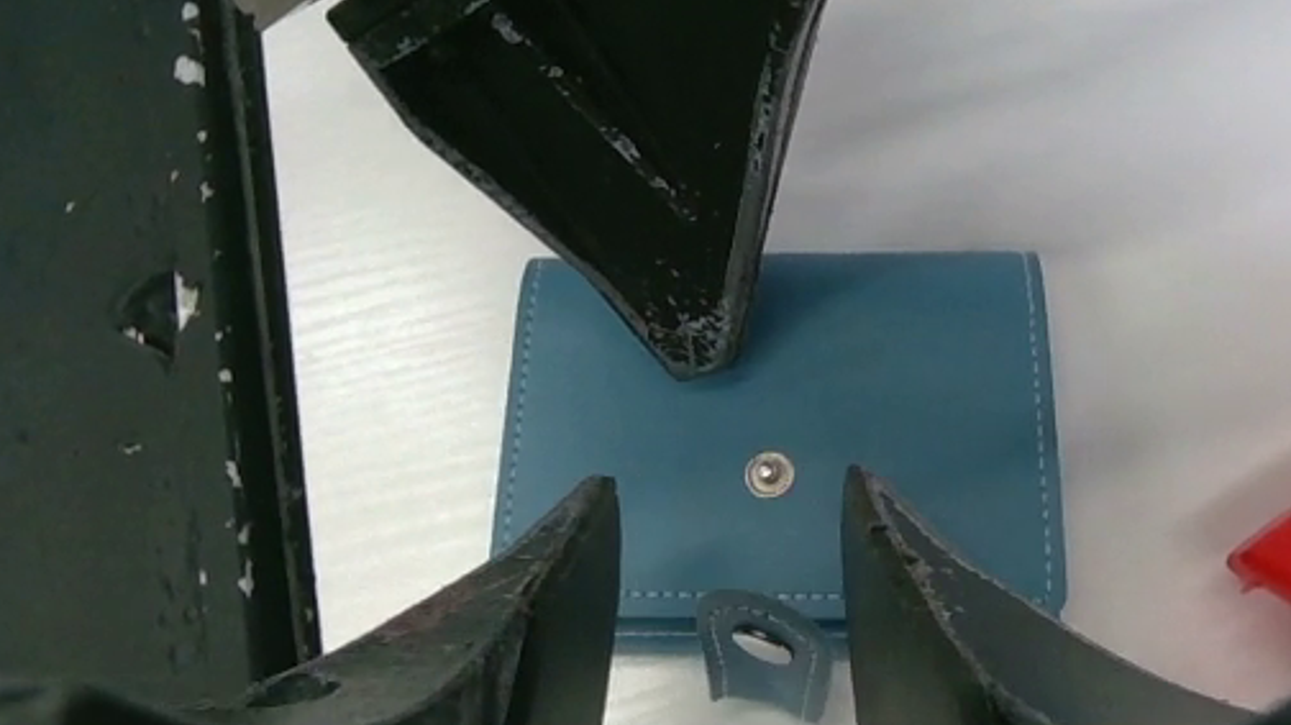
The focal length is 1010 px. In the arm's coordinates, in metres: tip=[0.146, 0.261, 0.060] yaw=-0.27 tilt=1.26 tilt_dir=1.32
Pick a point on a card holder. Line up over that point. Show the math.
Card holder: at (938, 380)
Where the gripper would land: (746, 547)
Gap right in the picture ≈ 0.036 m
Gap up in the picture ≈ 0.031 m
Picture right, in the arm's axes = (cos(yaw), sin(yaw)) = (cos(-0.27), sin(-0.27)) = (0.964, -0.267)
Picture up, in the arm's axes = (-sin(yaw), cos(yaw)) = (0.267, 0.964)
Move = gap right · picture right + gap up · picture up = 0.036 · (0.964, -0.267) + 0.031 · (0.267, 0.964) = (0.043, 0.020) m
Goal = tip + move = (0.146, 0.261) + (0.043, 0.020) = (0.189, 0.281) m
Length of the move = √(0.043² + 0.020²) = 0.047 m
Lined up to begin with (within 0.02 m)? 0.047 ≥ 0.02, so no
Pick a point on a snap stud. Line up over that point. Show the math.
Snap stud: at (764, 477)
Where the gripper would land: (746, 547)
Gap right in the picture ≈ 0.004 m
Gap up in the picture ≈ 0.012 m
Picture right, in the arm's axes = (cos(yaw), sin(yaw)) = (cos(-0.27), sin(-0.27)) = (0.964, -0.267)
Picture up, in the arm's axes = (-sin(yaw), cos(yaw)) = (0.267, 0.964)
Move = gap right · picture right + gap up · picture up = 0.004 · (0.964, -0.267) + 0.012 · (0.267, 0.964) = (0.007, 0.011) m
Goal = tip + move = (0.146, 0.261) + (0.007, 0.011) = (0.153, 0.272) m
Length of the move = √(0.007² + 0.011²) = 0.013 m
Lined up to begin with (within 0.02 m)? 0.013 < 0.02, so yes
